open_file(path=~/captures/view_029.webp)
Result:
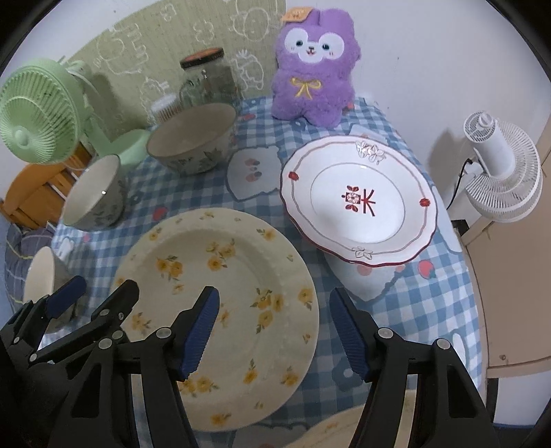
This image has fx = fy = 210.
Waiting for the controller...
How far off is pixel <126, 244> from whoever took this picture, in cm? About 23.6cm
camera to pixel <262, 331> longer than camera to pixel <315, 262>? No
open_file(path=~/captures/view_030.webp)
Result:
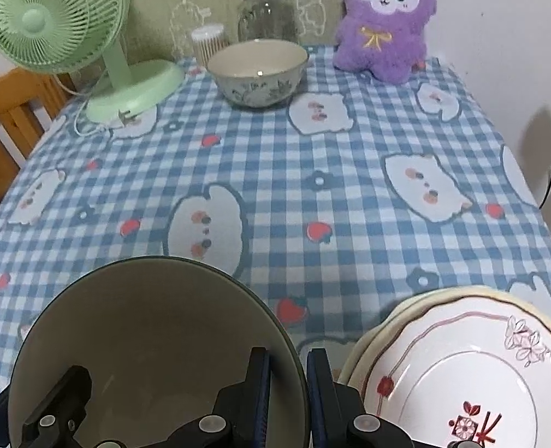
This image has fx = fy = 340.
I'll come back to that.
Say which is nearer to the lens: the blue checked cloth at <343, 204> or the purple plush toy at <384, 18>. The blue checked cloth
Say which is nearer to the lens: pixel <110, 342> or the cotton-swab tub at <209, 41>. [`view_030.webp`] Pixel <110, 342>
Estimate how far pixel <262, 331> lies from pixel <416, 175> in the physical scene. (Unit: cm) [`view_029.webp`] About 24.1cm
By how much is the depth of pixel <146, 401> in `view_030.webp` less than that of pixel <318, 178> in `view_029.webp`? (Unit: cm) 9.6cm
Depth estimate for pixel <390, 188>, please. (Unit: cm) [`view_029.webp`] About 23.0cm
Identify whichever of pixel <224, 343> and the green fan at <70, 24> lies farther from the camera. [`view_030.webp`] The green fan at <70, 24>
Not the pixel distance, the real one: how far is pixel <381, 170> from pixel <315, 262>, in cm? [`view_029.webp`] About 15.2cm
